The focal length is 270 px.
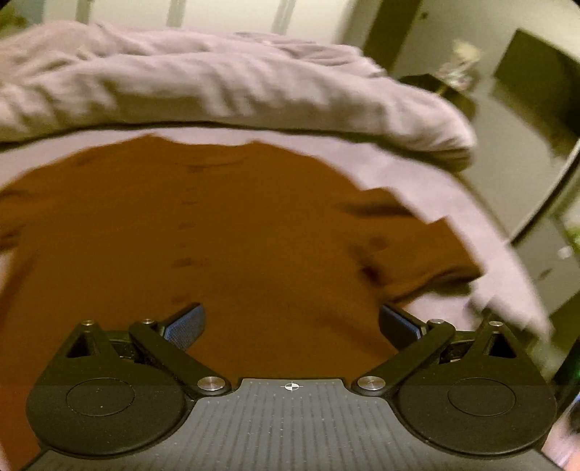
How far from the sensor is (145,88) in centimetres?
37.9

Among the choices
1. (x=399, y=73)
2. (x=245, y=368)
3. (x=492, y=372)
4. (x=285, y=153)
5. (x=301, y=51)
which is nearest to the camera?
(x=492, y=372)

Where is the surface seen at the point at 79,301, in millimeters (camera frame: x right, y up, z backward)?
(-193, -56, -186)

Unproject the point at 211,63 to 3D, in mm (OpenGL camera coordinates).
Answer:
(-152, 337, -421)

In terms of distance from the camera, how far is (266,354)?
0.693 ft

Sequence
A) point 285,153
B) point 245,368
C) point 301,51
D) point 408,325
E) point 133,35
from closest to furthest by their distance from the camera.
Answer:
point 408,325 → point 245,368 → point 285,153 → point 133,35 → point 301,51

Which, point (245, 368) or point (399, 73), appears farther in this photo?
point (399, 73)

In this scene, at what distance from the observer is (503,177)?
1.399m

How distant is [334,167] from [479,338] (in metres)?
0.397

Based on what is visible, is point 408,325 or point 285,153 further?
point 285,153

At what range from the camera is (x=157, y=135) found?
385mm

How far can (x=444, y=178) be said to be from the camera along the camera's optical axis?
0.579 metres

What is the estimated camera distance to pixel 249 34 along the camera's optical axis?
0.976m

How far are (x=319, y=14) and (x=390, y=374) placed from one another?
7.346ft

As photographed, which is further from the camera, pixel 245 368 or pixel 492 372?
pixel 245 368

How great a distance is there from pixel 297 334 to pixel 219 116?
1.362 feet

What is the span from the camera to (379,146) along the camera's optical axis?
583 mm

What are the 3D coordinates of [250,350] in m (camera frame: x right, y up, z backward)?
(-0.034, -0.093, -0.211)

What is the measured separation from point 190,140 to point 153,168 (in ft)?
0.376

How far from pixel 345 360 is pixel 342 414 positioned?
194 mm

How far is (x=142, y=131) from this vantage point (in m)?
0.421

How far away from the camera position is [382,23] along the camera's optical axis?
2.411 m

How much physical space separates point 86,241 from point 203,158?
0.212m
